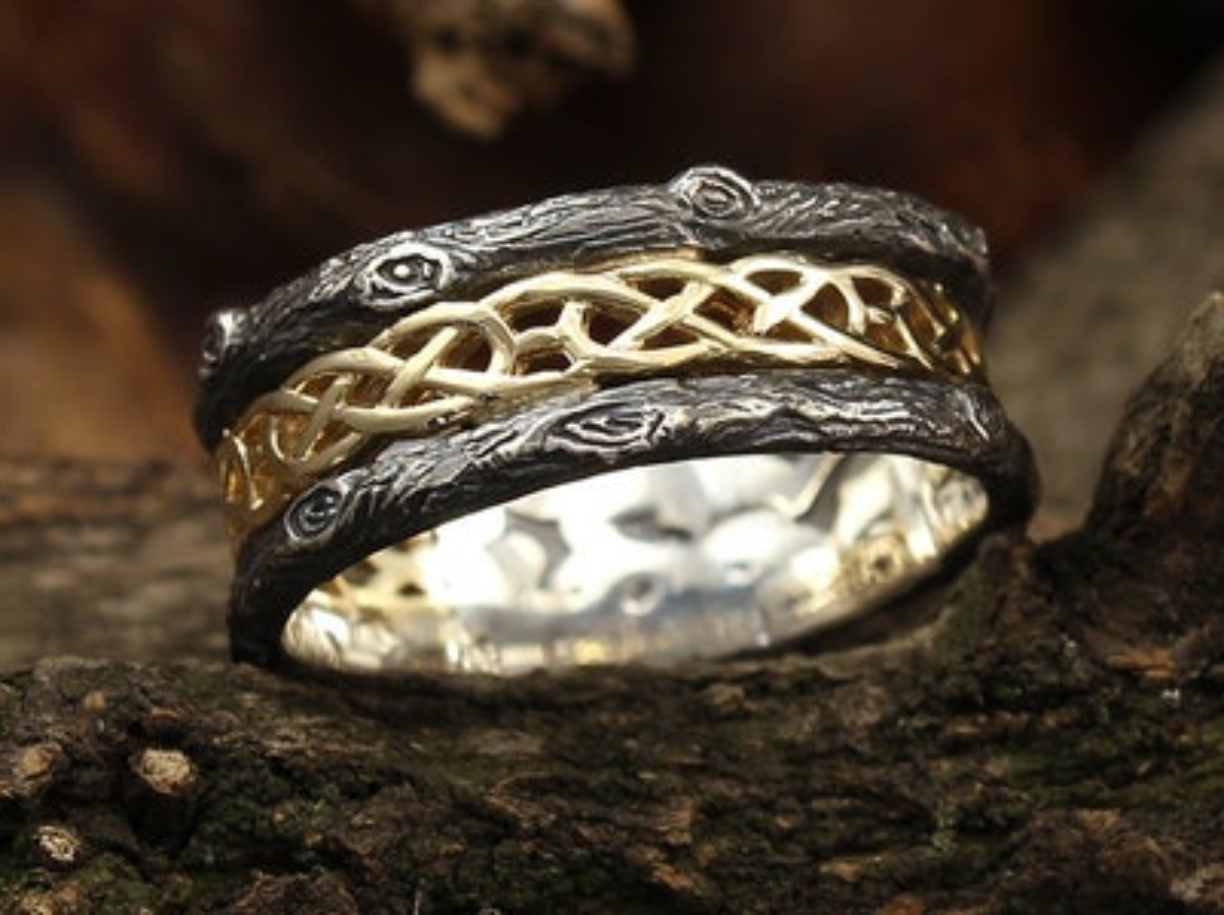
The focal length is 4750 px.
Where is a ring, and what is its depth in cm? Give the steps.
Location: (612, 431)
Opposite edges: (221, 486), (984, 370)
Size in the image = sqrt((984 - 221)**2 + (486 - 370)**2) = 772 px
True size ~ 2.1 cm
Depth = focal length * true size / size in the image = 4750 * 2.1 / 772 = 12.9 cm
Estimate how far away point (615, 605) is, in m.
0.140
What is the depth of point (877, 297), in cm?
13.2
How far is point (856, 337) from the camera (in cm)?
13.0
